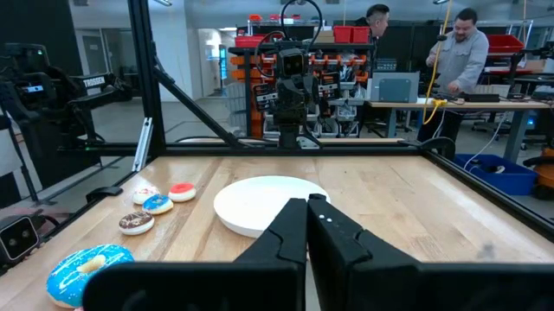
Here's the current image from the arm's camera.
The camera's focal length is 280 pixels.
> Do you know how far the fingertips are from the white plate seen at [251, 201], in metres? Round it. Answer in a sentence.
The white plate seen at [251, 201] sits 0.39 m from the gripper's fingertips.
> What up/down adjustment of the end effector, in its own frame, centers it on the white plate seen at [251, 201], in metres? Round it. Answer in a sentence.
The gripper's vertical error to the white plate seen at [251, 201], expressed in its own frame, is 0.19 m down.
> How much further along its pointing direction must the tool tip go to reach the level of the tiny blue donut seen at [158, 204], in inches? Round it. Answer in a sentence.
The gripper's remaining advance to be level with the tiny blue donut seen at [158, 204] is 12 in.
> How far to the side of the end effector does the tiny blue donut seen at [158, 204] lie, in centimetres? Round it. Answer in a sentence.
Lining my fingers up with the tiny blue donut seen at [158, 204] takes a sideways move of 21 cm left.
